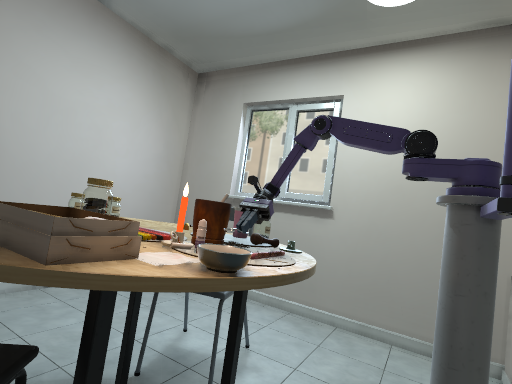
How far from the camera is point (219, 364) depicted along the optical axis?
1652 millimetres

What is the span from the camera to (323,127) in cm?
92.7

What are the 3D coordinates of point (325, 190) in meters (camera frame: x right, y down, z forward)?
(0.666, -0.014, 2.814)

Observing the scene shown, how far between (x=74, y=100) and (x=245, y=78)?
1.76 metres

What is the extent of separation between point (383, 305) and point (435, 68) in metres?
1.99

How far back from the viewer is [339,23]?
247.4cm

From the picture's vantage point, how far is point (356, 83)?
274.0cm

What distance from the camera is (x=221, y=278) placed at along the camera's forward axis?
1.667 ft

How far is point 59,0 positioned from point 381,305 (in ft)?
11.79

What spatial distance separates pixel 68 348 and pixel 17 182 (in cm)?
138.1

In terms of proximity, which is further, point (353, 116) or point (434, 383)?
point (353, 116)

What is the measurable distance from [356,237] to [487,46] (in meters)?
1.80

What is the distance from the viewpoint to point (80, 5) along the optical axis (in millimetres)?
2511

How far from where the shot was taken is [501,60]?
87.04 inches

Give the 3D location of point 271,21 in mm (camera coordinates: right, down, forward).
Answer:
(136, -1495, 2574)

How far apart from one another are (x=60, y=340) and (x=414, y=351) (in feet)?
7.89

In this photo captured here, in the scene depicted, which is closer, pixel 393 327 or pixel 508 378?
pixel 508 378

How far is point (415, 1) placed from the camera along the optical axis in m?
2.13

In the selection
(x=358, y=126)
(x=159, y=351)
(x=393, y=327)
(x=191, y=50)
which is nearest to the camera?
(x=358, y=126)

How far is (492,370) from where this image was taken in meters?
1.99

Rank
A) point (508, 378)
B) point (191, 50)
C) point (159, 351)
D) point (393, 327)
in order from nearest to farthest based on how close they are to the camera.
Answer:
point (159, 351)
point (508, 378)
point (393, 327)
point (191, 50)

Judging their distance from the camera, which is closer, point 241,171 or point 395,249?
point 395,249

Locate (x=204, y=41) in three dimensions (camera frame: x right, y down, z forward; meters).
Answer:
(-0.533, -1.558, 3.038)
